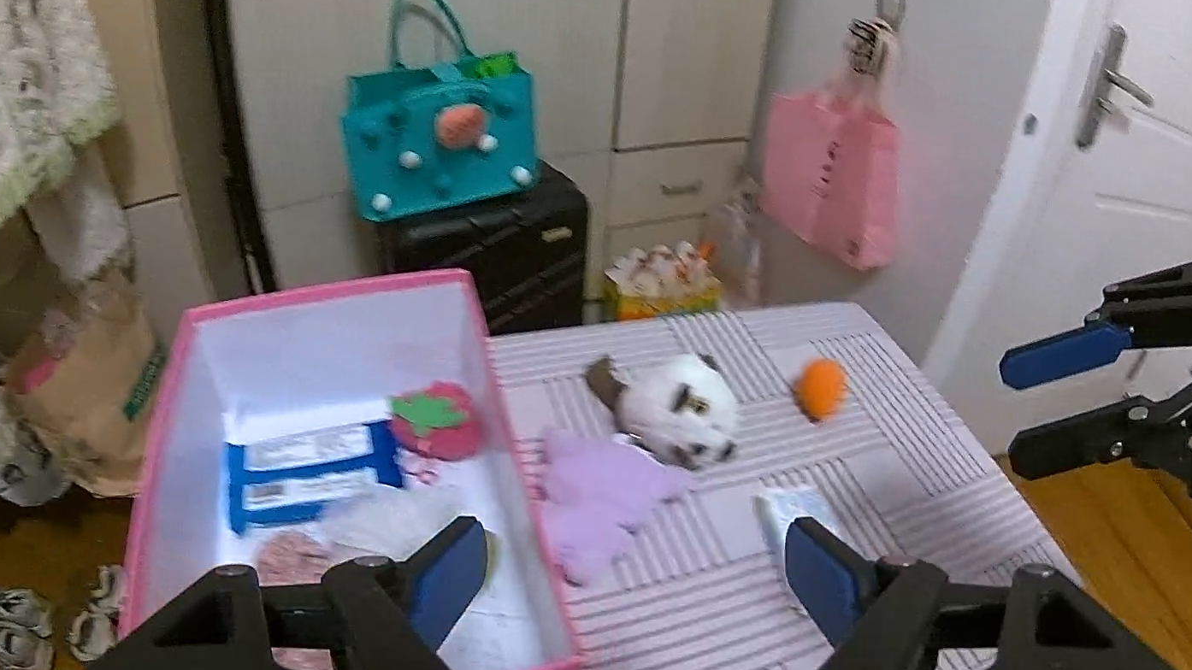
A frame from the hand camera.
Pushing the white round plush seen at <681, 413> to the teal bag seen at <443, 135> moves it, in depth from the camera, farther
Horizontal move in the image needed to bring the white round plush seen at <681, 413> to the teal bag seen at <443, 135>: left.
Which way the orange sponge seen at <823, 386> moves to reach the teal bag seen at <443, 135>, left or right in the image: left.
